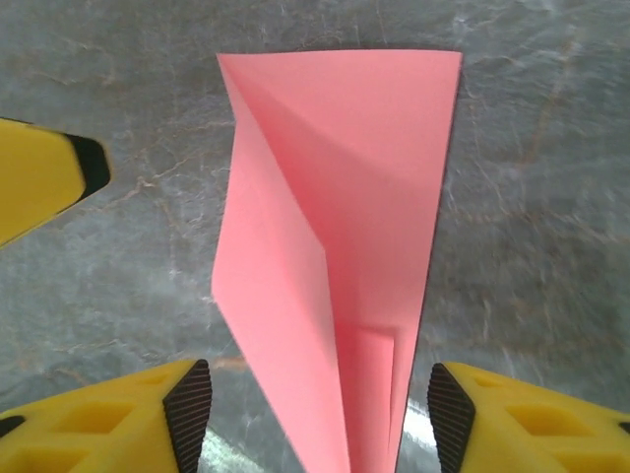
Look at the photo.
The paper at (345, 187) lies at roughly 0.146 metres from the camera.
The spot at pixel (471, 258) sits 0.124 metres from the camera.
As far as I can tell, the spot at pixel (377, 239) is 0.140 metres from the camera.
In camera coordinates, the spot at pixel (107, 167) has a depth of 0.131 metres.
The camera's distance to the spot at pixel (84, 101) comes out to 0.231 metres.
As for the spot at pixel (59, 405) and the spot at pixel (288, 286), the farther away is the spot at pixel (288, 286).
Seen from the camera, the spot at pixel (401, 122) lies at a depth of 0.135 metres.
